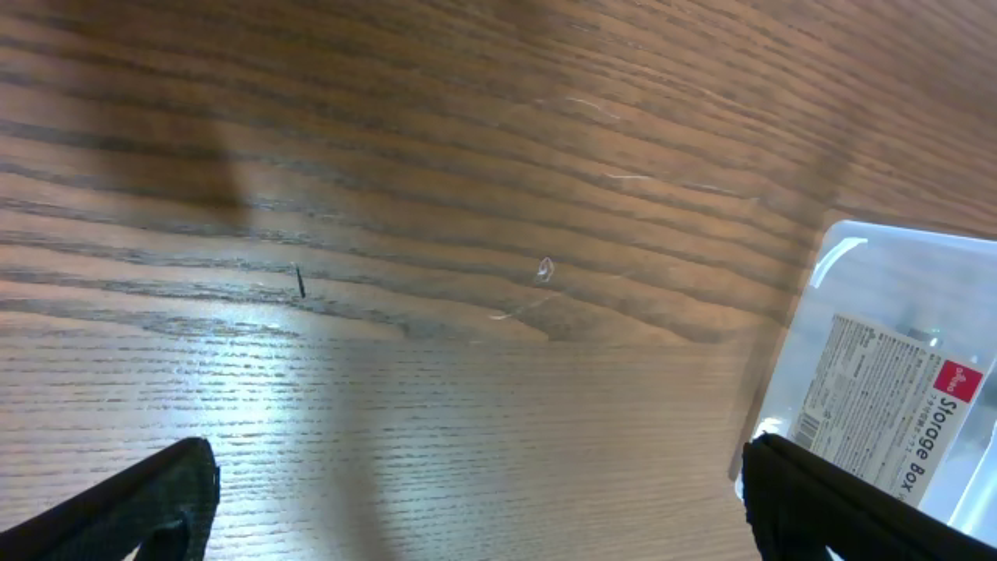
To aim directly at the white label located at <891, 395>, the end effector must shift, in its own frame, down.
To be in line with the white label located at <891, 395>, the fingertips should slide 15.9 centimeters right.
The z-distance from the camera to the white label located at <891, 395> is 20.3 centimeters.
